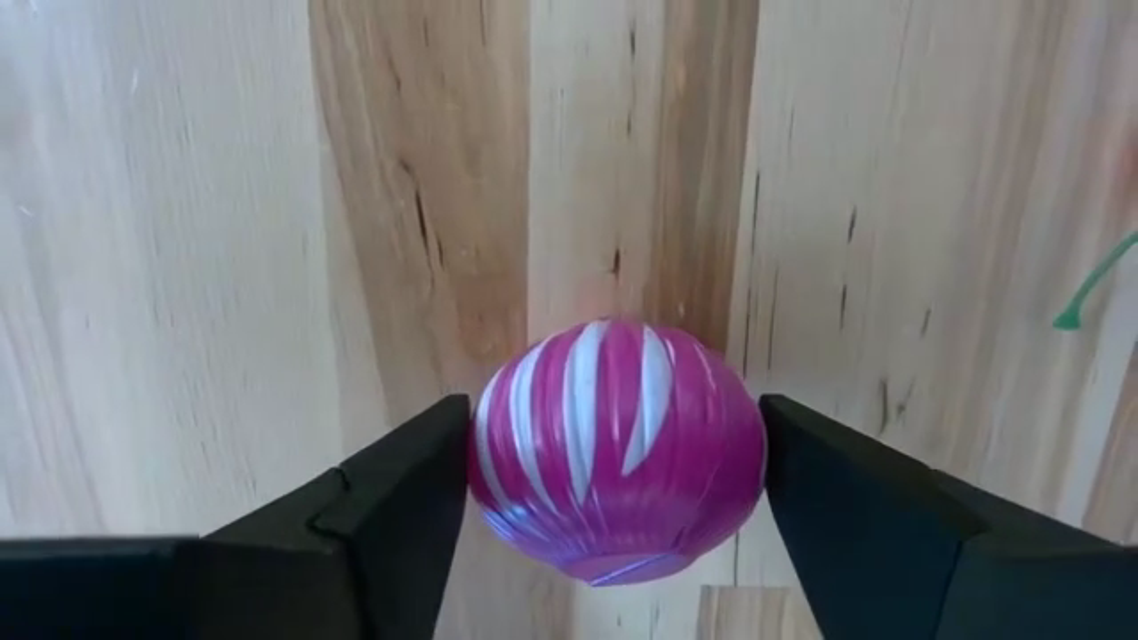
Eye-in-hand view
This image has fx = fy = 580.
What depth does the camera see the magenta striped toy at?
about 8.5 centimeters
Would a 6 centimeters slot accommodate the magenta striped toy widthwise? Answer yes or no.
yes
